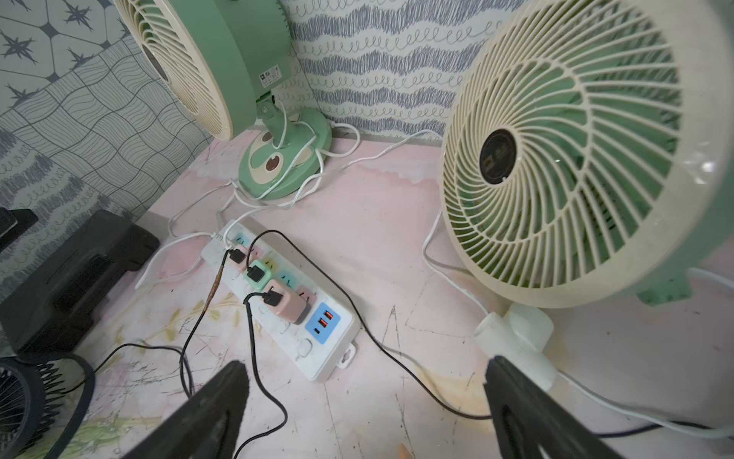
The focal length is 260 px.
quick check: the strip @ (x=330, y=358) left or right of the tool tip left
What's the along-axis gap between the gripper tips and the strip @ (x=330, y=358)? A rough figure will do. 5 in
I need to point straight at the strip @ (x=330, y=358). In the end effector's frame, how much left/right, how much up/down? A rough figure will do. left by 1 in, then down by 6 in
